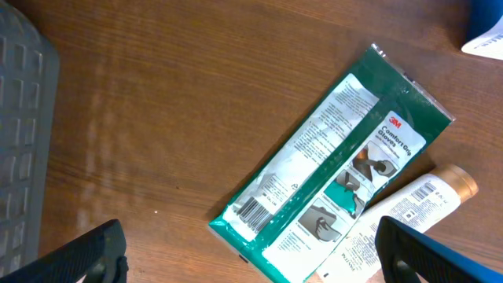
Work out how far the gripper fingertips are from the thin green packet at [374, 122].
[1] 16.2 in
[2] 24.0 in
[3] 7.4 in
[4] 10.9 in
[4]

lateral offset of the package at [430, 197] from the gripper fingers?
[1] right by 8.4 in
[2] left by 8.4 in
[1]

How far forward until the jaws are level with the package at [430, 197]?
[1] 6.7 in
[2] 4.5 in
[1]

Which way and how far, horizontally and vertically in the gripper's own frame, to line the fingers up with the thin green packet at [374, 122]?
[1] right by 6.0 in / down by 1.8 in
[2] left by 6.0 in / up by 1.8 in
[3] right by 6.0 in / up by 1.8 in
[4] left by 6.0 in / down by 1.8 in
[1]

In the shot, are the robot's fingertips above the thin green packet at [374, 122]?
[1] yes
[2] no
[2]

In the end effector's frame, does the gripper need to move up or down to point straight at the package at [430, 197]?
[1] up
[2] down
[2]

